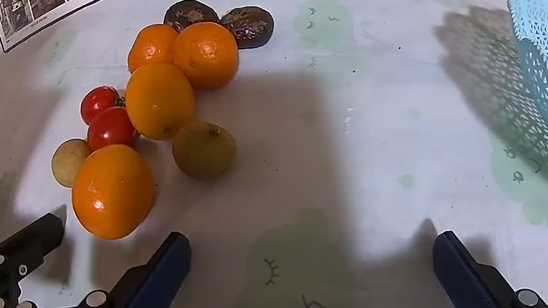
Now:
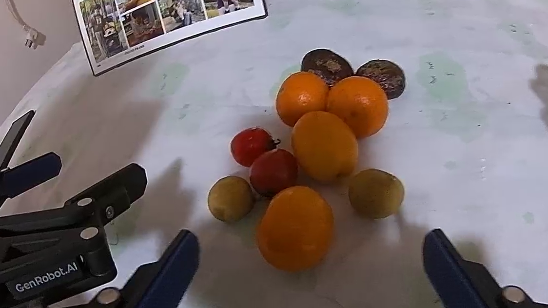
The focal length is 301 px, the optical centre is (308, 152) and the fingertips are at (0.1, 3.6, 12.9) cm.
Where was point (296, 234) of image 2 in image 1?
[92, 196]
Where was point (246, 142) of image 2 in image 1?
[91, 101]
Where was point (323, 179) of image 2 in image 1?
[149, 135]
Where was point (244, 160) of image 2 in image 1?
[88, 121]
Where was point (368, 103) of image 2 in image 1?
[208, 49]
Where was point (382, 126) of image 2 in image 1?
[234, 76]
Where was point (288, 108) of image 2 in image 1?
[134, 62]
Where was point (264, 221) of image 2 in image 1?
[75, 184]
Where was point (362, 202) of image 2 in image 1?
[182, 160]
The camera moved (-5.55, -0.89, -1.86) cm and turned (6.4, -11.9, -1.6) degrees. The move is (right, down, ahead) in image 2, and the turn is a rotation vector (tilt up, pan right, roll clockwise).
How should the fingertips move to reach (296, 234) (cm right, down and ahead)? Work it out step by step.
In image 1: (92, 196)
Lens distortion: too large to triangulate
Depth: about 12.5 cm
Right of the camera = (x - centre x) * depth / focal length = (296 - 308) * 12.5 / 301 = -0.5 cm
Down from the camera = (y - centre y) * depth / focal length = (234 - 152) * 12.5 / 301 = 3.4 cm
Offset = (right, down, depth) - fingertips = (-0.5, 3.4, 12.5) - (0.1, 3.6, 12.9) = (-0.6, -0.2, -0.4) cm
If I closed now, would that point be between the fingertips? yes
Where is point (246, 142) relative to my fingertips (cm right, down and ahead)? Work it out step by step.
In image 1: (91, 101)
Lens distortion: too large to triangulate
Depth: about 18.5 cm
Right of the camera = (x - centre x) * depth / focal length = (246 - 308) * 18.5 / 301 = -3.8 cm
Down from the camera = (y - centre y) * depth / focal length = (142 - 152) * 18.5 / 301 = -0.6 cm
Offset = (right, down, depth) - fingertips = (-3.8, -0.6, 18.5) - (0.1, 3.6, 12.9) = (-3.9, -4.2, 5.6) cm
If I closed now, would that point be between the fingertips? no
